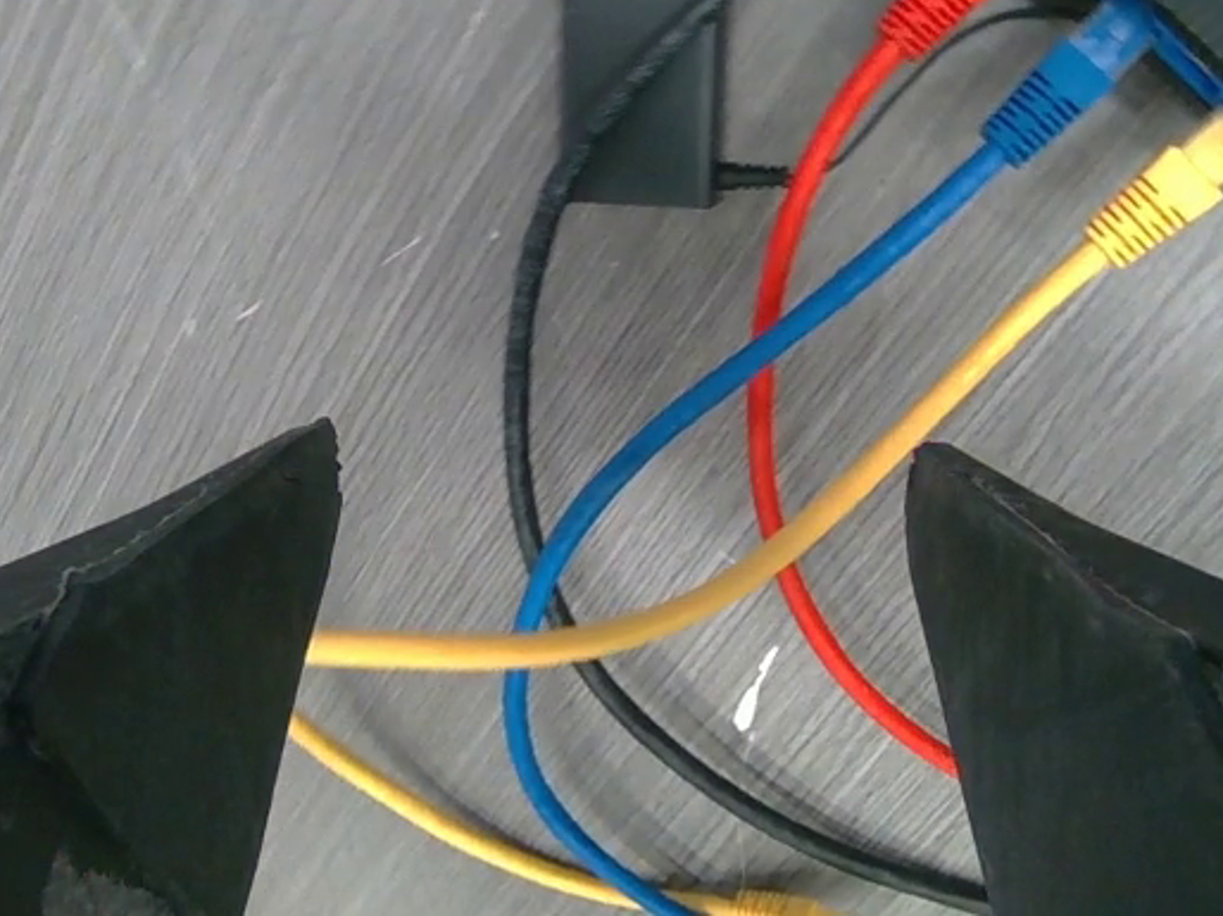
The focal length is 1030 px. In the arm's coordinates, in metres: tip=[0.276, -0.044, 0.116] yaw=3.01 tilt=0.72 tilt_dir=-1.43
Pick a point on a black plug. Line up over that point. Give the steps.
Black plug: pixel (657, 165)
Where the gripper would land: (719, 337)
Offset right in the image ~ -0.009 m
Offset up in the image ~ 0.041 m
Image right, in the arm's axes = (cos(yaw), sin(yaw)) = (cos(3.01), sin(3.01)) = (-0.991, 0.131)
Image up, in the arm's axes = (-sin(yaw), cos(yaw)) = (-0.131, -0.991)
Move = offset right * image right + offset up * image up = -0.009 * (-0.991, 0.131) + 0.041 * (-0.131, -0.991) = (0.004, -0.042) m
Goal = tip + move = (0.276, -0.044) + (0.004, -0.042) = (0.280, -0.086) m
Length of the move = sqrt(0.004**2 + (-0.042)**2) = 0.042 m
Already lined up (within 0.02 m)? 0.042 >= 0.02, so no
